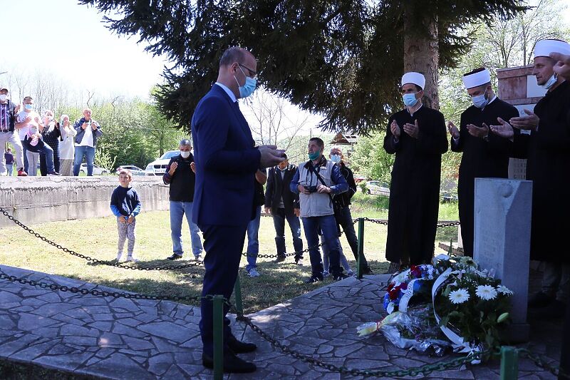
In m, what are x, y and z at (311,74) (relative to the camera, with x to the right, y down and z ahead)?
(0.42, -1.86, 8.86)

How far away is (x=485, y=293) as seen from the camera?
427 centimetres

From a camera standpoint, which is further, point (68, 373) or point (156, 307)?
point (156, 307)

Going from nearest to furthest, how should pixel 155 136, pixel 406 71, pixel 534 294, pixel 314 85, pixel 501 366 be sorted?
pixel 501 366, pixel 534 294, pixel 406 71, pixel 314 85, pixel 155 136

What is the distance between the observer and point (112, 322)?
5.55 meters

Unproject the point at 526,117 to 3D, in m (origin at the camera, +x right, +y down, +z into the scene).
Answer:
(2.06, -0.62, 4.68)

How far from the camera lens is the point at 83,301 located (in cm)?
621

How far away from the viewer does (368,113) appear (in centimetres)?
962

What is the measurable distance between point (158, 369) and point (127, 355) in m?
0.44

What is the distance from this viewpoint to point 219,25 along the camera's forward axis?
7.88 m

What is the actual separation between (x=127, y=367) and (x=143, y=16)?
198 inches

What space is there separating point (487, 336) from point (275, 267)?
17.6 feet

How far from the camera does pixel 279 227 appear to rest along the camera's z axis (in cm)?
980

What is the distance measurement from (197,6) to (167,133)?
168 feet

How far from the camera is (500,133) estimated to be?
5012 millimetres

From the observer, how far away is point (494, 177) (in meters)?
5.35

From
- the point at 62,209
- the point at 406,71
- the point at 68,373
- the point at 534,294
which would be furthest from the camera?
the point at 62,209

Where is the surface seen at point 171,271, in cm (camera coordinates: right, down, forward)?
(-177, 127, 856)

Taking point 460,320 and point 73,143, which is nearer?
point 460,320

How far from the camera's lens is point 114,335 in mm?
5164

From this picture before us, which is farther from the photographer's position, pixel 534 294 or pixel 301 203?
pixel 301 203

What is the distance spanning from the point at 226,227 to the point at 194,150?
0.62 meters

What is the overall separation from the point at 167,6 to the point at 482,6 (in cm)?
411
